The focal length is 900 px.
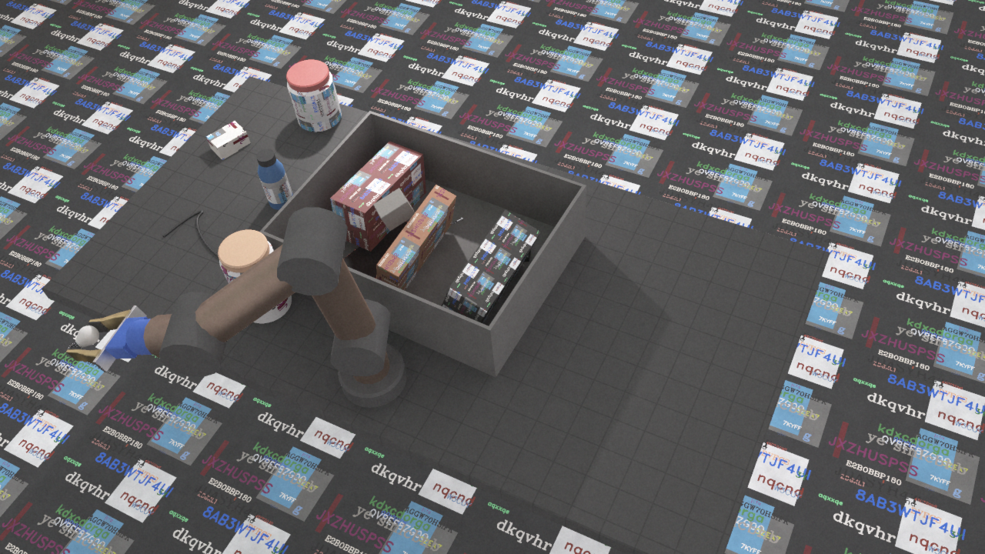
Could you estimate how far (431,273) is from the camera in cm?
143.4

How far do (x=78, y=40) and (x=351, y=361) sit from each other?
2.413 m

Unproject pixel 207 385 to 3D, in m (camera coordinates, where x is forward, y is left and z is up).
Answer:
(2.172, 0.688, -0.261)

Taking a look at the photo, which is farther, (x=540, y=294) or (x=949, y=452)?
(x=949, y=452)

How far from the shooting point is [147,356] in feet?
7.334

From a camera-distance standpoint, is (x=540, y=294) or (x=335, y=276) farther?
(x=540, y=294)

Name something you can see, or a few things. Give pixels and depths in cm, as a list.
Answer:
- box [491,268]: 129.5 cm

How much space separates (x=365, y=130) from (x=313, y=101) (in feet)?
0.502

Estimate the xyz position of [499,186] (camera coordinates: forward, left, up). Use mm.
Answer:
(1473, -12, 148)

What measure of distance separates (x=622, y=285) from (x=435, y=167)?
0.379 meters

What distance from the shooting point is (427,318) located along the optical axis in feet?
4.206

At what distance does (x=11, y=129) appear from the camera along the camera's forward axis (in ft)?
9.204

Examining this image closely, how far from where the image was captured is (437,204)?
1.390 m

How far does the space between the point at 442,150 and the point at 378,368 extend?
427 mm

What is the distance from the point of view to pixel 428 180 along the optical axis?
5.125 feet

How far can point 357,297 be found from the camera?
1152 millimetres

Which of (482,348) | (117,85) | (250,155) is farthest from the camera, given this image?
(117,85)

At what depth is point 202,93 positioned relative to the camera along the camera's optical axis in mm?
2854
